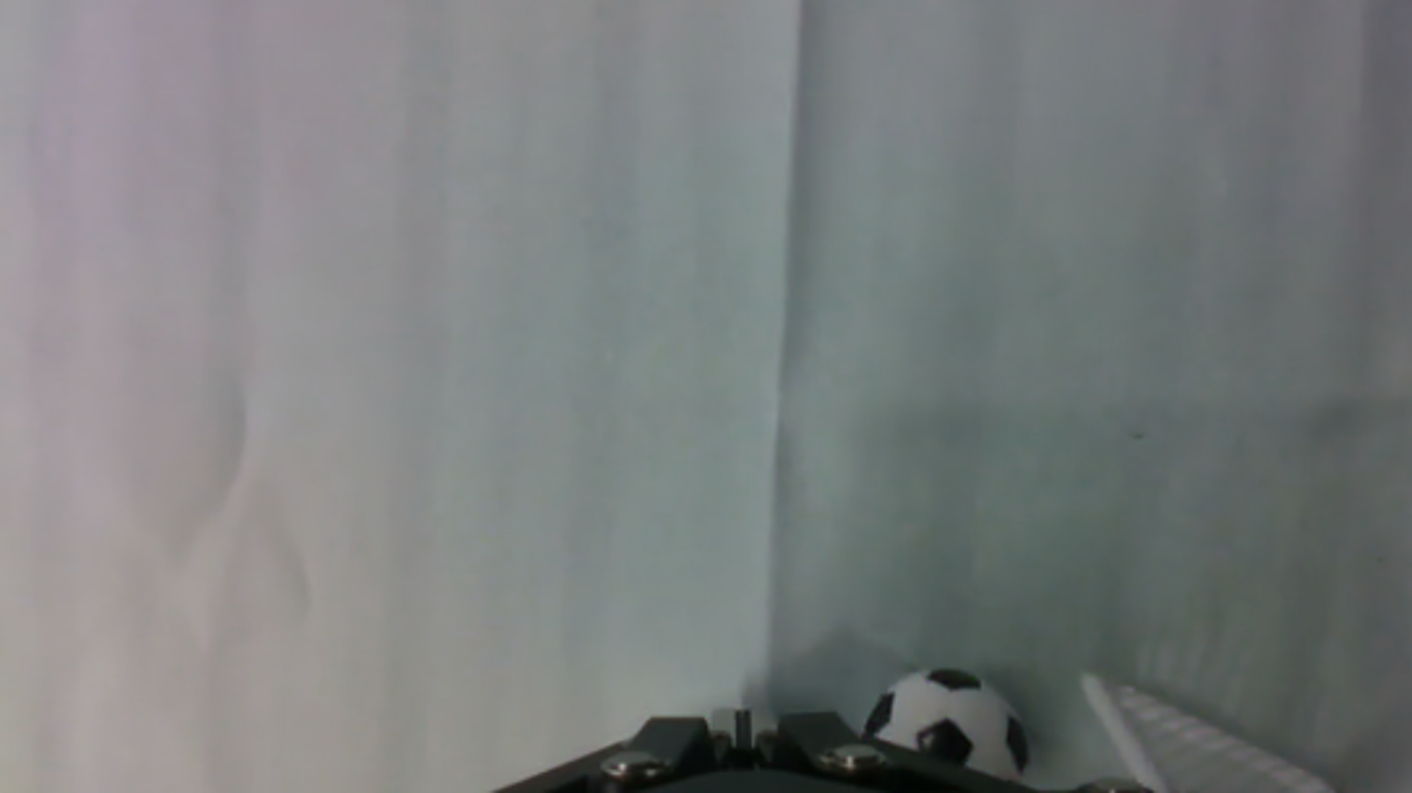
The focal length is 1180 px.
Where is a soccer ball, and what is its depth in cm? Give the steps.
Position in the image: (940, 716)
Opposite edges: (883, 694), (1027, 740)
Span in pixels = sqrt((1027 - 883)^2 + (740 - 694)^2) = 151 px
Real span ≈ 3.1 cm
Distance from the camera = focal length * real span / span in pixels = 1180 * 3.1 / 151 = 24.2 cm
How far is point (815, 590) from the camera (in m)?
0.255
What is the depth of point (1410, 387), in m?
0.246
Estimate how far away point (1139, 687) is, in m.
0.256
